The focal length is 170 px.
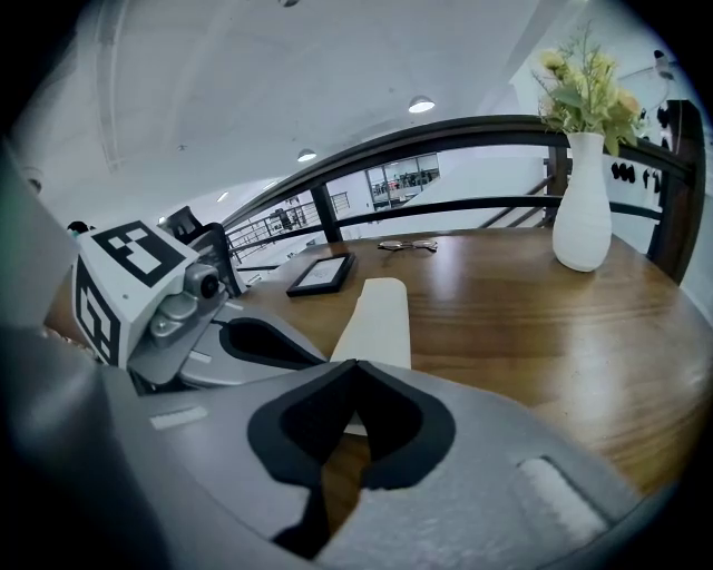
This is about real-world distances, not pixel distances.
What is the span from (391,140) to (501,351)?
0.530 meters

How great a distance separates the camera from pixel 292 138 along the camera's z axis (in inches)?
141.98

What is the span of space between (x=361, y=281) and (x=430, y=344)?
6.89 inches

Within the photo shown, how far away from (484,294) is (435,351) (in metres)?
0.110

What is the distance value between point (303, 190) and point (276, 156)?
511.6 cm

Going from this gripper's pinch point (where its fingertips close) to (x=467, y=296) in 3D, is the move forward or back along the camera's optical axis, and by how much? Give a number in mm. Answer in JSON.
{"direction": "forward", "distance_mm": 89}

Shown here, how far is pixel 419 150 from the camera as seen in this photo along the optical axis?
0.381m

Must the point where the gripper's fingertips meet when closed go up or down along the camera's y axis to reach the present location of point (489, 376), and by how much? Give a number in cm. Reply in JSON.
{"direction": "down", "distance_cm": 2.9}

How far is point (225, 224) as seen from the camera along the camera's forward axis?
0.946 metres

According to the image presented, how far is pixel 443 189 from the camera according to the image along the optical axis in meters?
1.576

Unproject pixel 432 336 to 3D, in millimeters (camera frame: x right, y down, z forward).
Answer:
(78, 60, 164)

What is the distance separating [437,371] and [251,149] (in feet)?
17.559

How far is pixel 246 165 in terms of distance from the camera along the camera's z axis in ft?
11.551

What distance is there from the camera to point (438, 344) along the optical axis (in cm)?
15.4

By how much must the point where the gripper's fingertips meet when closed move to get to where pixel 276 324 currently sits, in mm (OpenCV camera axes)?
(-66, -13, 32)

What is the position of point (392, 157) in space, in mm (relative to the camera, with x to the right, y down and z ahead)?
(99, -358, 421)

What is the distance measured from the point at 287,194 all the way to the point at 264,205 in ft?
0.600

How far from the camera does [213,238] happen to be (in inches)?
26.99

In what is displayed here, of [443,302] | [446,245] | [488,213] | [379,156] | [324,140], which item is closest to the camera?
[443,302]

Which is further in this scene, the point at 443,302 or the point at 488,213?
the point at 488,213

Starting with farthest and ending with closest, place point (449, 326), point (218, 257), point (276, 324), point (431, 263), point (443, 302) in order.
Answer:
point (218, 257) → point (431, 263) → point (443, 302) → point (449, 326) → point (276, 324)

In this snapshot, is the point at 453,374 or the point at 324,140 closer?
the point at 453,374

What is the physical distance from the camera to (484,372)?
0.114 m

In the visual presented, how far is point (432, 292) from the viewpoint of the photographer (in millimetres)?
223

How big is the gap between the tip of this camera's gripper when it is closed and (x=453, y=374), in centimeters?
9.6

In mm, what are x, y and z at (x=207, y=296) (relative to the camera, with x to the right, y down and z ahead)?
(-116, 13, 103)

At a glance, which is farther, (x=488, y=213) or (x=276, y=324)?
(x=488, y=213)
